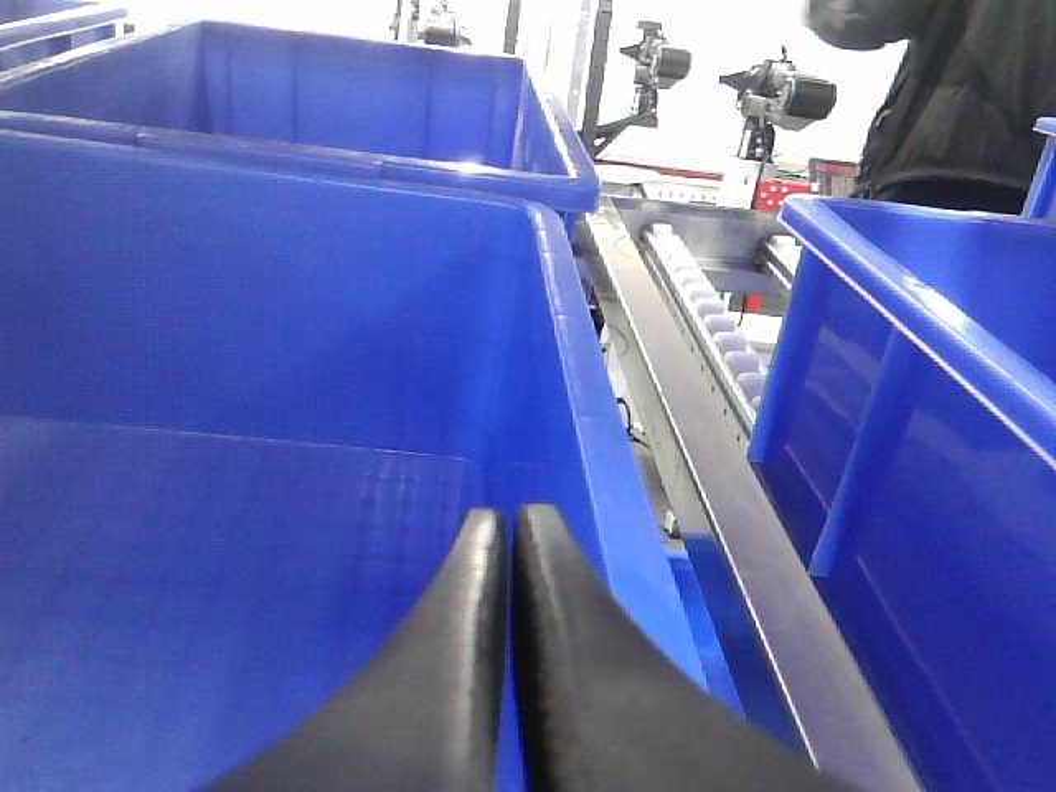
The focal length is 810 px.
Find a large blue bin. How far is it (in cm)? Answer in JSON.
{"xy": [365, 108], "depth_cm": 86.2}
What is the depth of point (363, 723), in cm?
6.6
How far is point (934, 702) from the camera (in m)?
0.330
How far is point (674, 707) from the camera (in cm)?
6.9
